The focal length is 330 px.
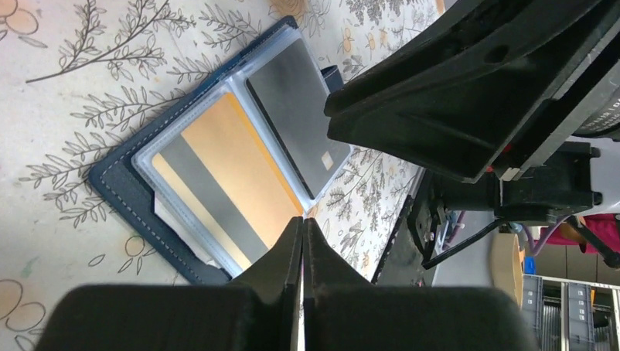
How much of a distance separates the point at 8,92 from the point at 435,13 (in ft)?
1.64

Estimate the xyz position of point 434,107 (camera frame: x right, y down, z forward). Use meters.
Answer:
(0.058, -0.032, 0.156)

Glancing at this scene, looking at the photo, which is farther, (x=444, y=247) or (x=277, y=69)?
(x=444, y=247)

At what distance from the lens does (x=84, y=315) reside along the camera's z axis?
3.1 cm

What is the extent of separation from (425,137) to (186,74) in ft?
0.40

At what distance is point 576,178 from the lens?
0.32 m

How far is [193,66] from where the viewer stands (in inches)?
6.32

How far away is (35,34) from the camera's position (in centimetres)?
11.2

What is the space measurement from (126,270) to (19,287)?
0.03 m

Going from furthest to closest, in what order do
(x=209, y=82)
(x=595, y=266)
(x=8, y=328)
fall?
(x=595, y=266) → (x=209, y=82) → (x=8, y=328)

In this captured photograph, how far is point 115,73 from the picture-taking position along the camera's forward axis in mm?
132

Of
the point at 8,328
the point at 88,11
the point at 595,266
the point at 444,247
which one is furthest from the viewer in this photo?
the point at 595,266

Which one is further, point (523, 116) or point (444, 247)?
point (444, 247)

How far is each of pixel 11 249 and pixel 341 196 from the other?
19.7 centimetres

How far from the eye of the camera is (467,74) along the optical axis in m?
0.14

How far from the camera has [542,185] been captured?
32.4 centimetres

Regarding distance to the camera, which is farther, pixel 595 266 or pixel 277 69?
pixel 595 266

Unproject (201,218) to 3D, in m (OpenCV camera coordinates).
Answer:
(-0.049, 0.019, 0.148)

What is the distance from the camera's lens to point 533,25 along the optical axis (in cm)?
12.5

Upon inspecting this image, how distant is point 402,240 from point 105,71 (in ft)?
0.99

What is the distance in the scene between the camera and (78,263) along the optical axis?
11.9 cm

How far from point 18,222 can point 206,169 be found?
6.8cm

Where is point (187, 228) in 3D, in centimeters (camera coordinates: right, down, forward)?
(-5.3, 2.3, 14.3)
